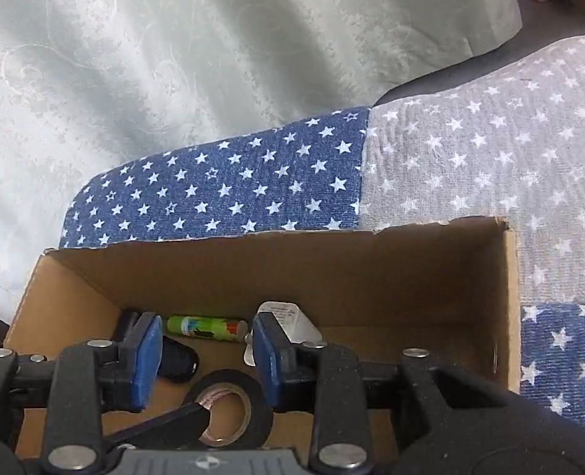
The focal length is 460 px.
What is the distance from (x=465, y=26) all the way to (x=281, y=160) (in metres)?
0.73

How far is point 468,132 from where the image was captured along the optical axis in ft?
1.14

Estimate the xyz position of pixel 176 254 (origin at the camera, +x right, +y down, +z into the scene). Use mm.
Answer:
(-67, 10, 264)

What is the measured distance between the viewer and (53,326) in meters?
0.30

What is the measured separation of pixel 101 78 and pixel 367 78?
2.140 ft

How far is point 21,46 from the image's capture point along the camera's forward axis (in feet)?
1.32

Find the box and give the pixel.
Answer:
(274, 268)

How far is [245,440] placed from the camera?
10.67 inches

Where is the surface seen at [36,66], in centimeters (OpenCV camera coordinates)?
(-27.6, -18.9, 42.8)

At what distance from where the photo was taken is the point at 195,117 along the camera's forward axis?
65.4cm

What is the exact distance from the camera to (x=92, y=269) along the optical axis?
31.0 cm

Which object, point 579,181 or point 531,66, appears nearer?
point 579,181

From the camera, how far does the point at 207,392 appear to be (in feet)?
0.98

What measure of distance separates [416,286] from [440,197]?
0.11 meters

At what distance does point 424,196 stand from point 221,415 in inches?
8.27

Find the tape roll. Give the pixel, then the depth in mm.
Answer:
(257, 423), 275 mm

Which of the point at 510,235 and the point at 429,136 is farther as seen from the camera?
the point at 429,136

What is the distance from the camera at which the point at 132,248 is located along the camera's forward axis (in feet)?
0.89

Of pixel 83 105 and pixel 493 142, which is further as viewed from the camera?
pixel 83 105
